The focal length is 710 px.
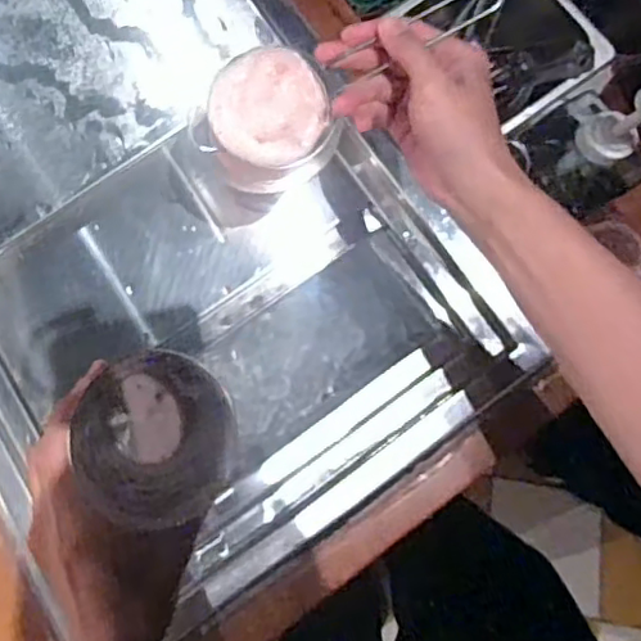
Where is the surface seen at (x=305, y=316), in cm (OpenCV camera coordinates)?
(-2.1, -1.3, 78.0)

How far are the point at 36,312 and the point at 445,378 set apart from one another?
34.9 centimetres

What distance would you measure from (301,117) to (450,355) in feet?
0.922

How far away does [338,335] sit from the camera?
784mm

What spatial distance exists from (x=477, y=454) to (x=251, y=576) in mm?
196

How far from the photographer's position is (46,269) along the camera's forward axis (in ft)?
1.983

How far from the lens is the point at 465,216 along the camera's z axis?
1.445 feet

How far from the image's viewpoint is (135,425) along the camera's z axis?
0.526m

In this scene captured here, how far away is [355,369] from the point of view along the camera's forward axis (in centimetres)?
77.3

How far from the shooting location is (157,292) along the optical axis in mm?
622

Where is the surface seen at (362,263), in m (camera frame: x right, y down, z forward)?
(0.039, -0.065, 0.745)

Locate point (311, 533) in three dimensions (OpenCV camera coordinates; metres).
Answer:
(-0.013, 0.148, 0.589)

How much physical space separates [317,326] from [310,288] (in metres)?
0.041

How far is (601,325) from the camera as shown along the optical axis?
1.386 ft

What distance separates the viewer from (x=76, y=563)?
40.5 cm

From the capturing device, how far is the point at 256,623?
23.53 inches
